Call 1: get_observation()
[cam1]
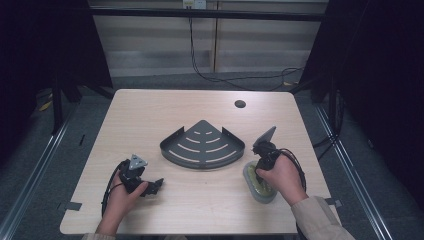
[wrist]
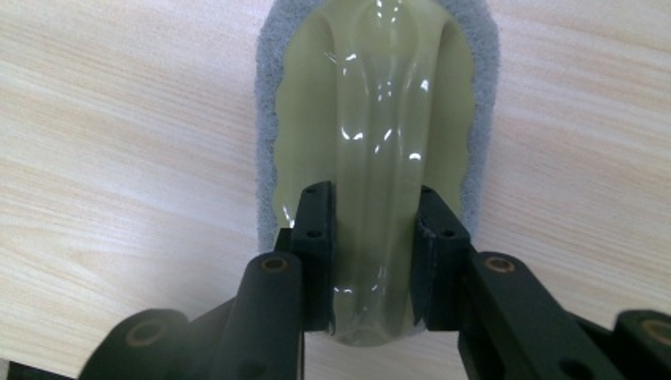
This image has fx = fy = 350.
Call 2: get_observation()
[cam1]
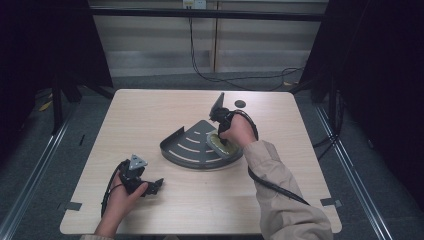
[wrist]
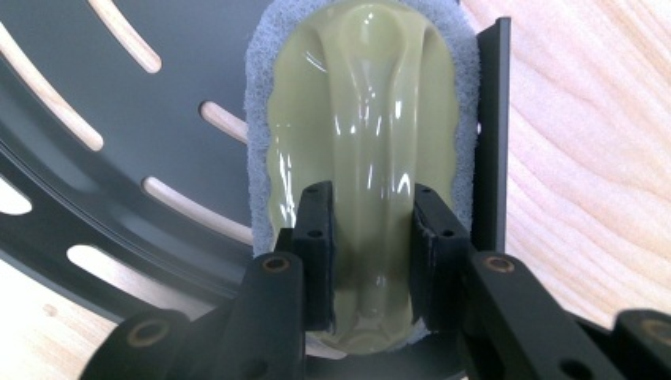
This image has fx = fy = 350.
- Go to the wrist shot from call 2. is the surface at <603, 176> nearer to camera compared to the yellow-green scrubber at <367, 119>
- Nope.
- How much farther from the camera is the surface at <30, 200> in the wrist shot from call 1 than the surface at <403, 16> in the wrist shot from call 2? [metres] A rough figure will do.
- 0.07 metres.
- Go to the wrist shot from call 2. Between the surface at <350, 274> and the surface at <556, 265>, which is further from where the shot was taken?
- The surface at <556, 265>.
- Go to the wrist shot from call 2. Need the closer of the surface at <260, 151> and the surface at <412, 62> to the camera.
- The surface at <412, 62>.
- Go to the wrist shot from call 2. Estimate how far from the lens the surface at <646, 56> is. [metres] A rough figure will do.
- 0.14 metres.
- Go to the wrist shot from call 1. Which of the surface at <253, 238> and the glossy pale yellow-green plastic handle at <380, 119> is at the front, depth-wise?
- The glossy pale yellow-green plastic handle at <380, 119>.
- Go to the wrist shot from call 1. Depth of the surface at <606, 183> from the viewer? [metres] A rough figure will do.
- 0.14 metres.
